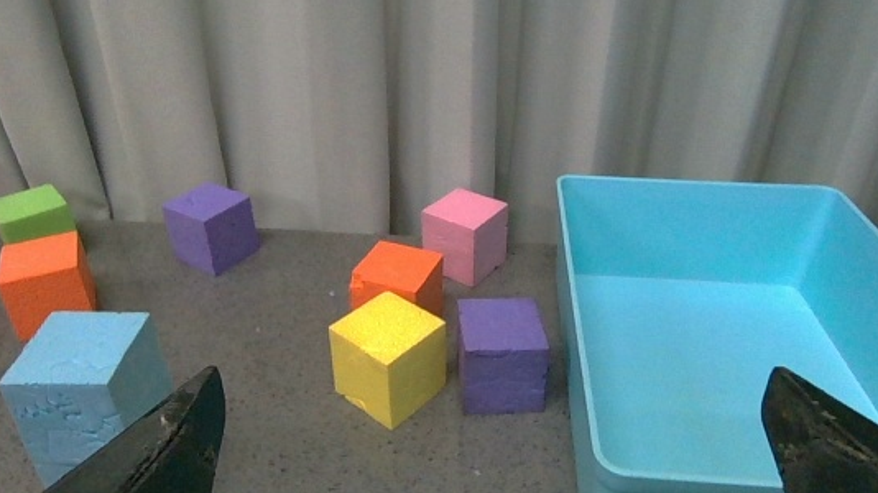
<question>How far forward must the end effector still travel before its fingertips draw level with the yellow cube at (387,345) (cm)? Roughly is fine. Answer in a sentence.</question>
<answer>Ignoring sideways offset, the yellow cube at (387,345) is ahead of the fingertips along the gripper's axis by 27cm.</answer>
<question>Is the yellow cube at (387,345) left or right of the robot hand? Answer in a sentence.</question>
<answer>To line up with the yellow cube at (387,345), the gripper must shift left.</answer>
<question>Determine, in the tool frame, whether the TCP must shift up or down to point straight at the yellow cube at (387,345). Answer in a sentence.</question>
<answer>In the gripper's own frame, pointing straight at the yellow cube at (387,345) requires the gripper to move down.</answer>
